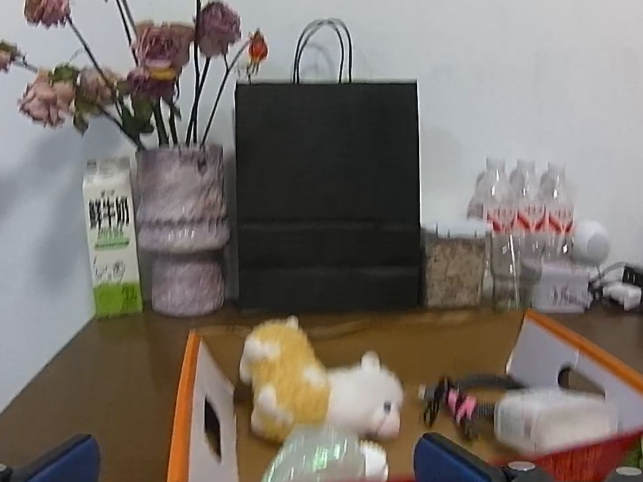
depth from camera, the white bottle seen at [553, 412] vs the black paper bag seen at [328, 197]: closer
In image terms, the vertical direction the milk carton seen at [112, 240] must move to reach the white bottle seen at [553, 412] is down.
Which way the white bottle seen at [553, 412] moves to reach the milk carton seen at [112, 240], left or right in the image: left.
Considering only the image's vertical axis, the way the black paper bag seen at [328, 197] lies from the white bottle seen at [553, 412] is up.
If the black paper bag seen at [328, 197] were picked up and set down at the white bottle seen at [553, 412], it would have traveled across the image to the right.
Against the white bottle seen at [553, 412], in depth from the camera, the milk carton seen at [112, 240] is farther.
